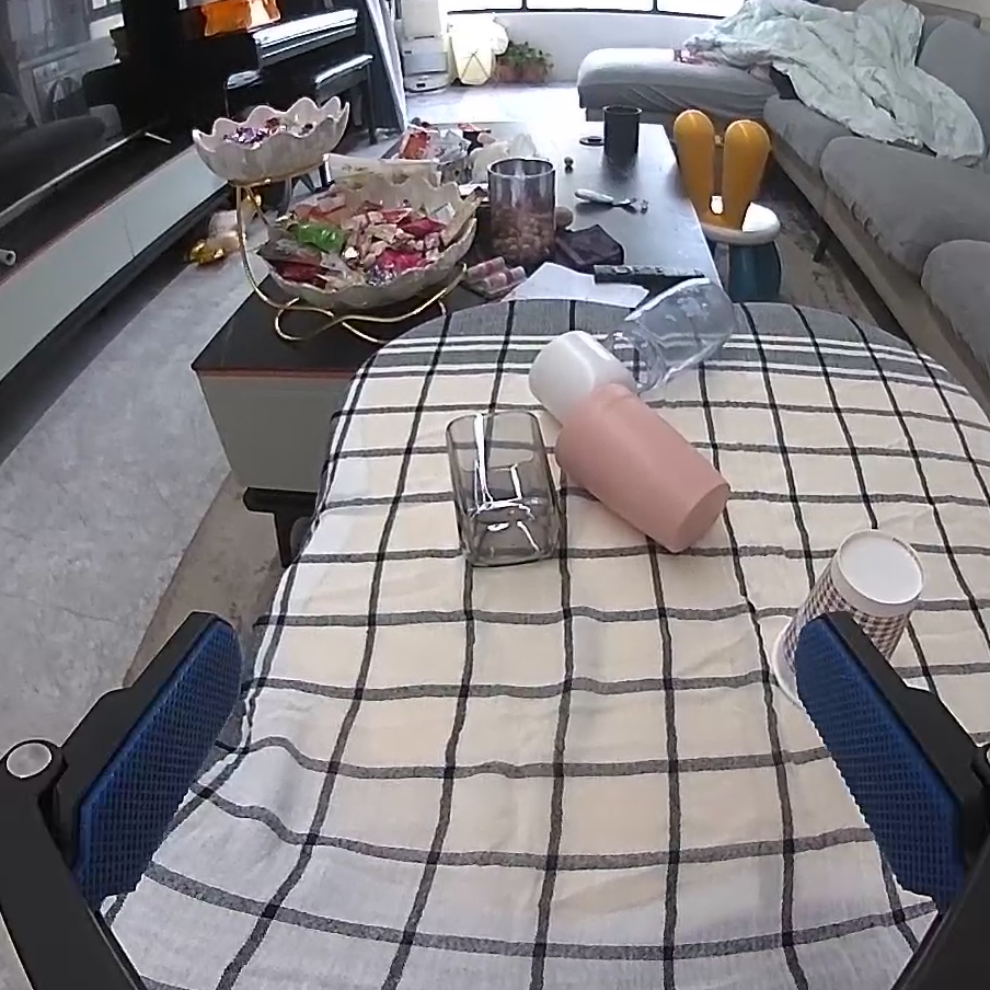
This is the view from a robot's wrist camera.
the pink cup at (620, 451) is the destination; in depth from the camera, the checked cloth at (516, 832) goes farther
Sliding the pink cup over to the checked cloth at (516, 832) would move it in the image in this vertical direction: down.
